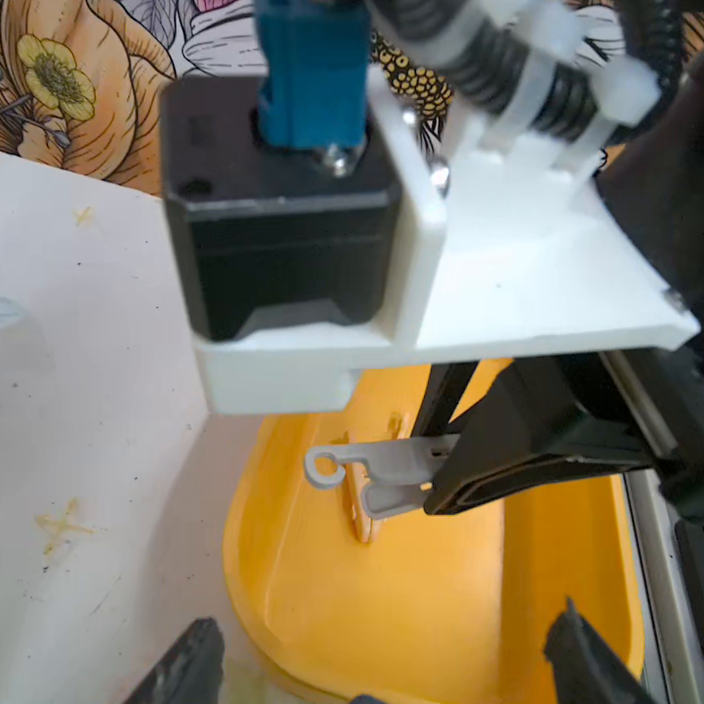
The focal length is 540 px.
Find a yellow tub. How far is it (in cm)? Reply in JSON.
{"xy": [412, 619], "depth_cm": 25.3}
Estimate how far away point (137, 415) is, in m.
0.296
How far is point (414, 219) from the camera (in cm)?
7.5
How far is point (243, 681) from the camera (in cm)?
22.4
